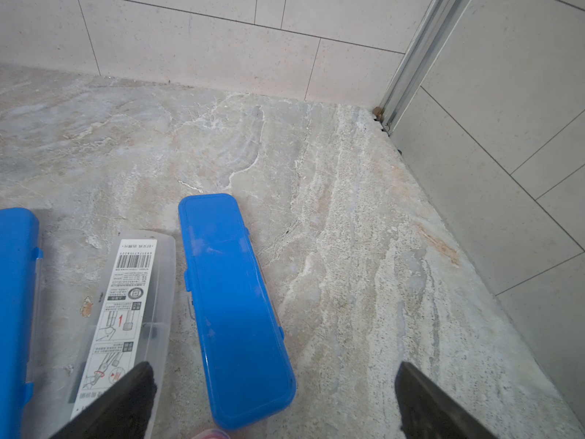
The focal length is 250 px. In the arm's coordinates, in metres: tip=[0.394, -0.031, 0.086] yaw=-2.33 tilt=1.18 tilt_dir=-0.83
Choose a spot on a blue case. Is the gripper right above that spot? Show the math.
Blue case: pixel (250, 377)
Going straight down, the gripper lands at: (253, 400)
Offset right in the picture ≈ -0.003 m
Offset up in the picture ≈ 0.011 m
Picture right, in the arm's axes = (cos(yaw), sin(yaw)) = (cos(-2.33), sin(-2.33)) = (-0.688, -0.725)
Picture up, in the arm's axes = (-sin(yaw), cos(yaw)) = (0.725, -0.688)
Move = offset right · picture right + offset up · picture up = -0.003 · (-0.688, -0.725) + 0.011 · (0.725, -0.688) = (0.010, -0.005) m
Target = tip + move = (0.394, -0.031) + (0.010, -0.005) = (0.404, -0.036) m
Length of the move = √(0.010² + (-0.005)²) = 0.011 m
Lined up (within 0.02 m)? 0.011 < 0.02, so yes
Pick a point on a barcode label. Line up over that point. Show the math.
Barcode label: pixel (128, 261)
Going straight down, the gripper lands at: (253, 400)
Offset right in the picture ≈ -0.093 m
Offset up in the picture ≈ 0.073 m
Picture right, in the arm's axes = (cos(yaw), sin(yaw)) = (cos(-2.33), sin(-2.33)) = (-0.688, -0.725)
Picture up, in the arm's axes = (-sin(yaw), cos(yaw)) = (0.725, -0.688)
Move = offset right · picture right + offset up · picture up = -0.093 · (-0.688, -0.725) + 0.073 · (0.725, -0.688) = (0.117, 0.017) m
Target = tip + move = (0.394, -0.031) + (0.117, 0.017) = (0.511, -0.014) m
Length of the move = √(0.117² + 0.017²) = 0.118 m
Already lined up (within 0.02 m)? 0.118 ≥ 0.02, so no
